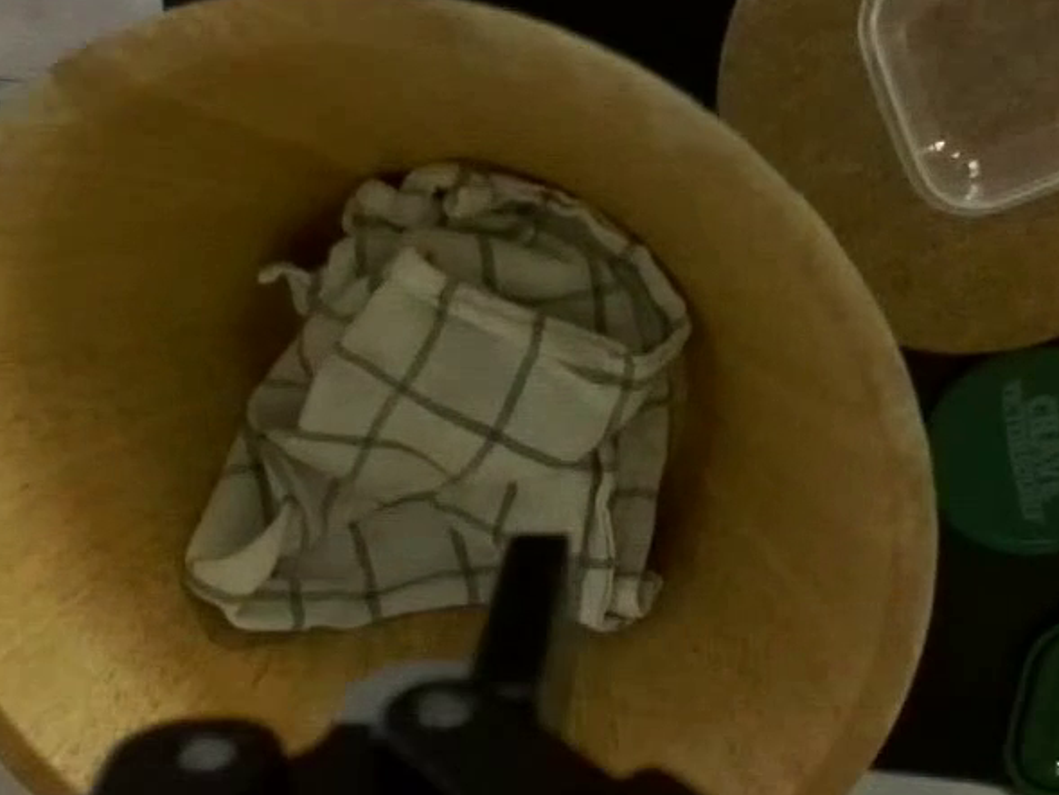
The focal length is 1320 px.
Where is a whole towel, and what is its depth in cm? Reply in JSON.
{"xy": [466, 401], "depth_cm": 45.9}
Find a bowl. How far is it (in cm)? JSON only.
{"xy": [51, 384], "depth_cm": 42.1}
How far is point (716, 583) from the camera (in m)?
0.474
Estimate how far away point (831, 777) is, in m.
0.401
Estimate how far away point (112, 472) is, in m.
0.453
